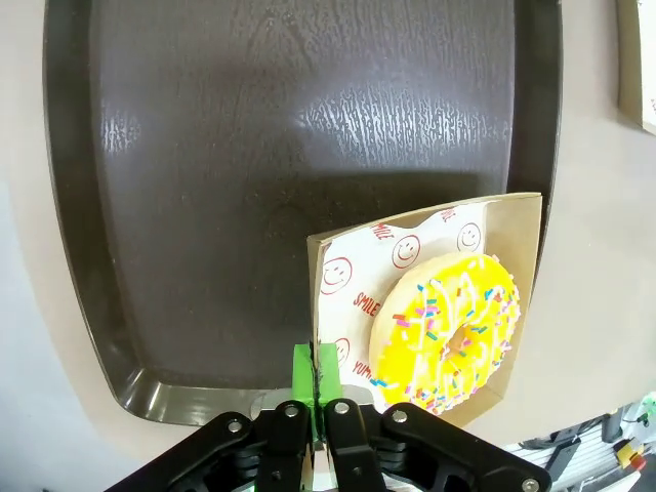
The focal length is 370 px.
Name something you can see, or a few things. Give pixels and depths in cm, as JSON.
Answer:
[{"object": "box", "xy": [525, 219], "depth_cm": 17.6}]

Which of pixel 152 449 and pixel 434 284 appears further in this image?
pixel 152 449

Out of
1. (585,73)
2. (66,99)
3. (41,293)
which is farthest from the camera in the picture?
(41,293)

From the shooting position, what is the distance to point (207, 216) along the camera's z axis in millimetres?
205

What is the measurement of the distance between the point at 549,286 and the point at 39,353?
0.416 metres

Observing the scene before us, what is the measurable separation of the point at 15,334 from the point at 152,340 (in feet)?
0.472

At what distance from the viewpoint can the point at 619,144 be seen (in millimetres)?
206

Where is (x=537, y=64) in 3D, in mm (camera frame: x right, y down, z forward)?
(122, -108, 172)

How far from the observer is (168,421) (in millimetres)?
234

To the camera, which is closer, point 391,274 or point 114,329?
point 391,274

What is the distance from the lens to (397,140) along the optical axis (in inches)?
7.70

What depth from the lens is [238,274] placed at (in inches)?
8.65

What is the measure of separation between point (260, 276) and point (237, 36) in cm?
13.8

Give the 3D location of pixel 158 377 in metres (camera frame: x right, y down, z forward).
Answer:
(-0.127, 0.095, 0.248)

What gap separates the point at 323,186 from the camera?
0.665ft

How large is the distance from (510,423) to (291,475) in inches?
12.49

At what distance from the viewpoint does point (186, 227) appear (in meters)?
0.206

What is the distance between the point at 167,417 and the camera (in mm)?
235
